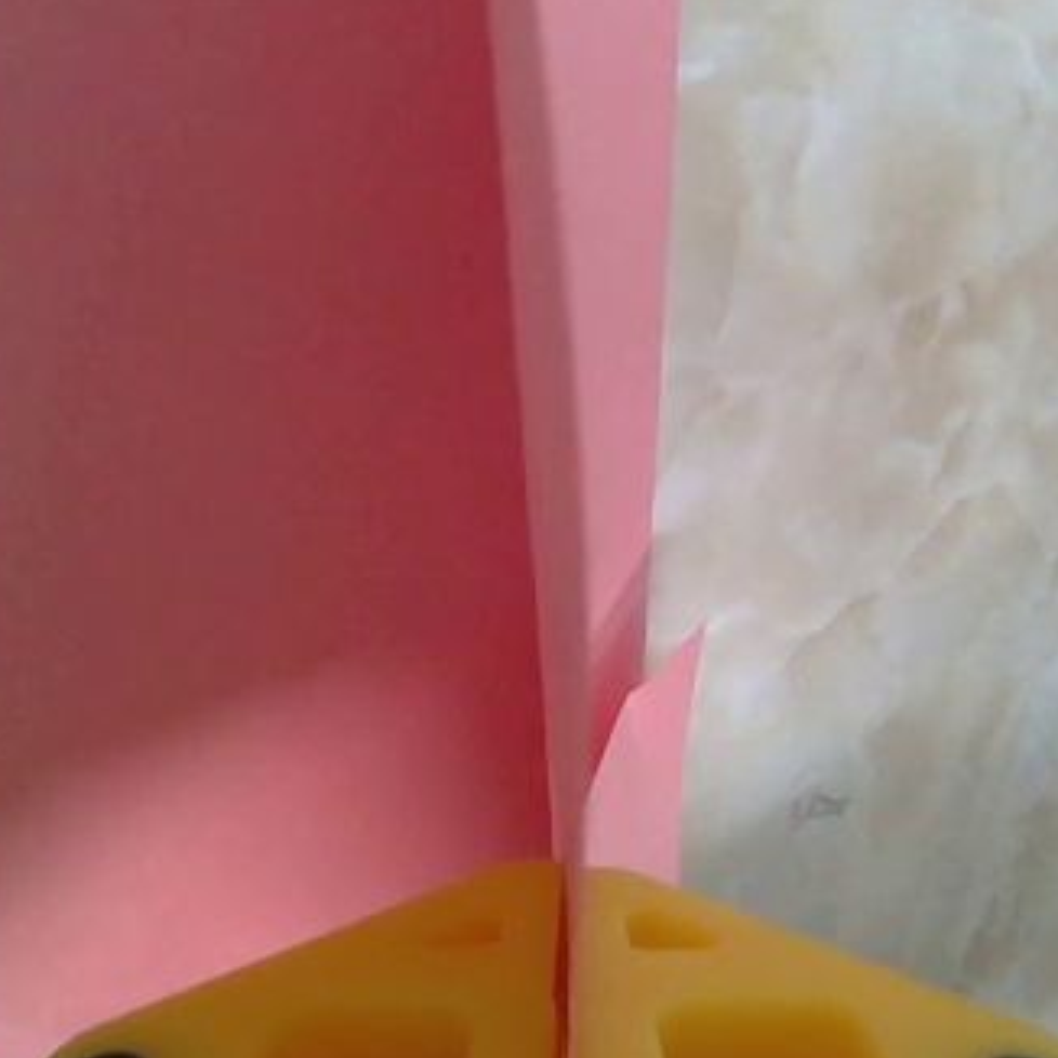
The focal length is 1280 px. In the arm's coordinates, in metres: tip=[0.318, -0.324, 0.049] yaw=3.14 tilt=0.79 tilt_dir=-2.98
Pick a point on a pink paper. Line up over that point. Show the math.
Pink paper: pixel (40, 608)
Spot straight below the gripper: (312, 749)
Gap right in the picture ~ -0.022 m
Gap up in the picture ~ 0.021 m
Picture right, in the arm's axes = (cos(yaw), sin(yaw)) = (cos(3.14), sin(3.14)) = (-1.000, 0.002)
Picture up, in the arm's axes = (-sin(yaw), cos(yaw)) = (-0.002, -1.000)
Move = gap right * picture right + gap up * picture up = -0.022 * (-1.000, 0.002) + 0.021 * (-0.002, -1.000) = (0.022, -0.021) m
New position = tip + move = (0.318, -0.324) + (0.022, -0.021) = (0.340, -0.345) m
Length of the move = sqrt(0.022**2 + (-0.021)**2) = 0.030 m
Lined up to begin with (within 0.02 m)? 0.030 >= 0.02, so no
